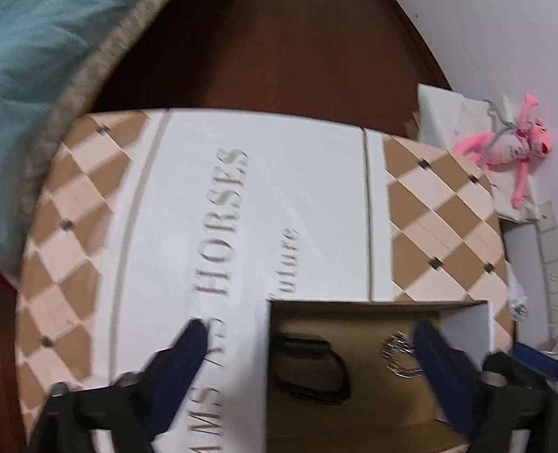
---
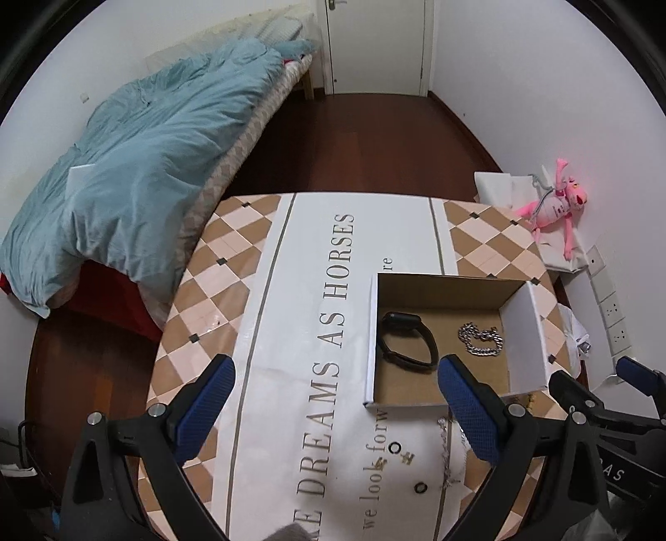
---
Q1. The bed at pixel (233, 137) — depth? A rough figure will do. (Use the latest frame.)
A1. Approximately 52 cm.

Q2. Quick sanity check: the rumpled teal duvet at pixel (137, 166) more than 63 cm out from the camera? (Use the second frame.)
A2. no

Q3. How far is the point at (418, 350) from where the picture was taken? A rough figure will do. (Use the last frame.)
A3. Looks like 26 cm.

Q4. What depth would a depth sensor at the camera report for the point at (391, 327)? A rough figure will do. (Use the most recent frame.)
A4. It's about 28 cm away.

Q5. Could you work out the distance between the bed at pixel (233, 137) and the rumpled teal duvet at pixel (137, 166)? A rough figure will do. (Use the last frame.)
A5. Straight line: 30 cm.

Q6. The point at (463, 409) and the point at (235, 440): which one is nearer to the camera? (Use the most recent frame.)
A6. It's the point at (463, 409).

